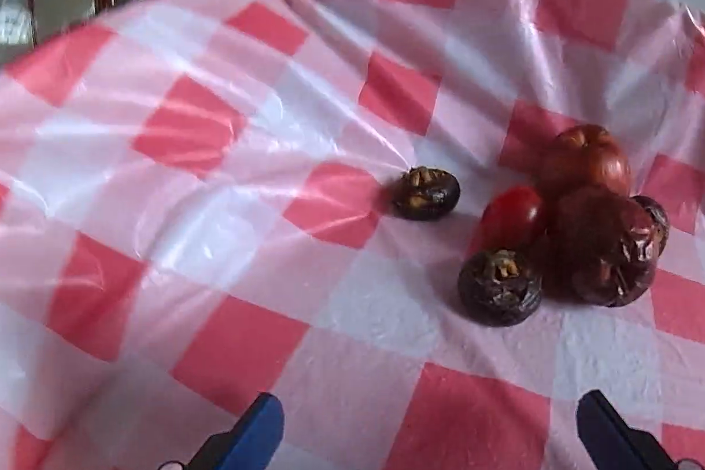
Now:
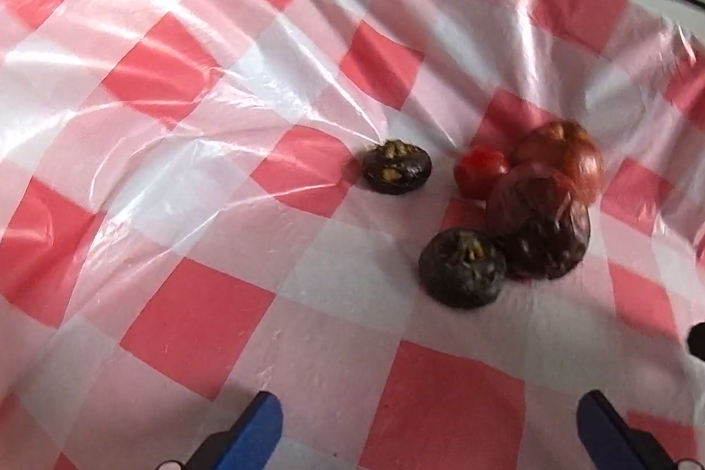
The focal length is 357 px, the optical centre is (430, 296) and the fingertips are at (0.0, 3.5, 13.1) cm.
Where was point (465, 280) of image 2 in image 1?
[493, 297]
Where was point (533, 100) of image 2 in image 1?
[553, 108]
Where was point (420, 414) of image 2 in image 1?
[440, 432]
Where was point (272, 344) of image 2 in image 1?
[305, 370]
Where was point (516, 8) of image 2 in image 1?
[519, 17]
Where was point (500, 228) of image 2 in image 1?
[533, 244]
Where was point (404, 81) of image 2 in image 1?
[425, 107]
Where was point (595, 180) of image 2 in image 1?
[624, 183]
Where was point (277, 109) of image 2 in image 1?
[304, 148]
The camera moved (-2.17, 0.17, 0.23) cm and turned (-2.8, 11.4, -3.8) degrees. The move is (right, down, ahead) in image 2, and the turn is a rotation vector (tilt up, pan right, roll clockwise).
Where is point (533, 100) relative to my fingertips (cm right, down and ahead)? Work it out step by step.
Same point in image 1: (553, 108)
Lens distortion: too large to triangulate
Estimated depth: about 22.3 cm
Right of the camera: about 7.5 cm
Down from the camera: about -14.2 cm
Offset = (right, down, depth) - fingertips = (7.5, -14.2, 22.3) - (0.0, 3.5, 13.1) = (7.5, -17.7, 9.2) cm
Between the fingers? no
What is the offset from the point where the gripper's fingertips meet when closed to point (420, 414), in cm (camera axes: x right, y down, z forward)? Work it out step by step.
Same point in image 1: (440, 432)
Lens distortion: small
Without the rotation = (440, 432) rotated by (2.8, -11.4, 3.8) degrees = (360, 412)
Parallax in x = 360 - 420 = -60 px
Pixels from centre = 360 - 430 = -70 px
Depth = (focal length * move right - pixels from centre * move ahead) / parallax = (357 * (-2.17) - (-70) * 0.23) / (-60) = (-774.69 - (-16.1)) / (-60) = -758.59 / (-60) = 12.6 cm
Right of the camera: about -0.4 cm
Down from the camera: about 4.4 cm
Offset = (right, down, depth) - fingertips = (-0.4, 4.4, 12.6) - (0.0, 3.5, 13.1) = (-0.4, 0.9, -0.5) cm
Between the fingers? yes
